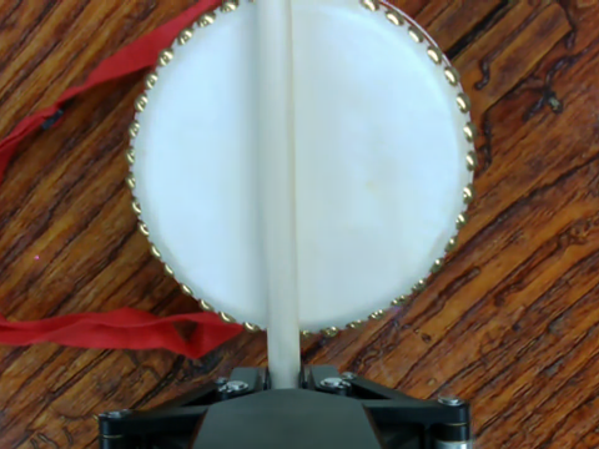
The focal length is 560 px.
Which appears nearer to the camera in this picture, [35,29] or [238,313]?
[238,313]

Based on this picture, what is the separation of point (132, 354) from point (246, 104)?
0.755 ft

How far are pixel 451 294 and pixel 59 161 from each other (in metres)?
0.280

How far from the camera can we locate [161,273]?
0.388m

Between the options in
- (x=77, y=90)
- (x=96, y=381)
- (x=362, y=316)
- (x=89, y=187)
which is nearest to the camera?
(x=362, y=316)

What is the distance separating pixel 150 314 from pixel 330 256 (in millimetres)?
176

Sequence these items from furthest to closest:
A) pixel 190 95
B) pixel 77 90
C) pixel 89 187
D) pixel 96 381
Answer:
1. pixel 96 381
2. pixel 89 187
3. pixel 77 90
4. pixel 190 95

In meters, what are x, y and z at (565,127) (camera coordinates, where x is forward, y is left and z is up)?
(0.366, -0.170, 0.062)

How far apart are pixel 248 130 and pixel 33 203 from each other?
20.4 cm

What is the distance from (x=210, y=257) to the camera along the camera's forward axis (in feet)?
0.879

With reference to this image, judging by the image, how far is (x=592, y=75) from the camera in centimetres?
35.9

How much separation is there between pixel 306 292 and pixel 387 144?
7.9 centimetres

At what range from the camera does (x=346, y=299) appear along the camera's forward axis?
0.272 metres

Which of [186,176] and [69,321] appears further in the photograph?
[69,321]

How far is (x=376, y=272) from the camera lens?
0.269m

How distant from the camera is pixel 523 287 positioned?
387 millimetres

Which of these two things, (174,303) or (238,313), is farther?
(174,303)

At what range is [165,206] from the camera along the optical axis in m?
0.264

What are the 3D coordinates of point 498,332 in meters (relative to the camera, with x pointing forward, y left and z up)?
(0.393, -0.138, -0.075)

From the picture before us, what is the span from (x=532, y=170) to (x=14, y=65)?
342 millimetres

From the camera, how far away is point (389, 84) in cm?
25.1

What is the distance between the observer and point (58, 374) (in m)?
0.405

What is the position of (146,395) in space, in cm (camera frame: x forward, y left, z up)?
(40.8, 11.1, -12.5)
